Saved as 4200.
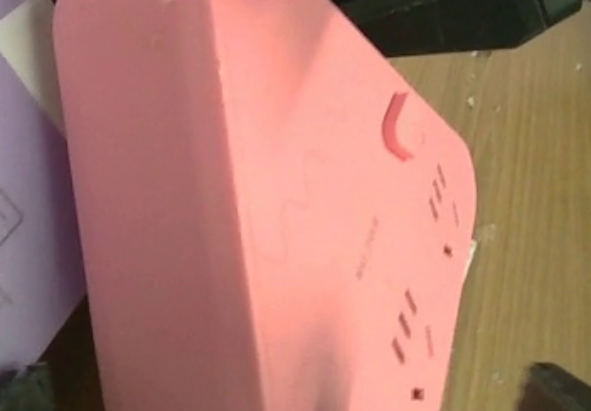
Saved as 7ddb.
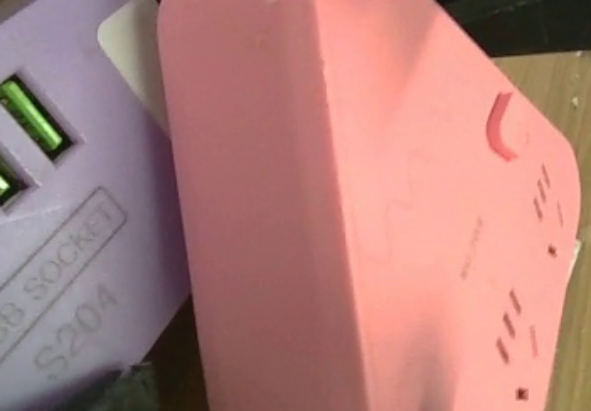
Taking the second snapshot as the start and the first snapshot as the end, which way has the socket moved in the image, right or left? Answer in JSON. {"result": "left"}
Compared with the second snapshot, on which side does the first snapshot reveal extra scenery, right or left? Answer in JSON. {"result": "right"}
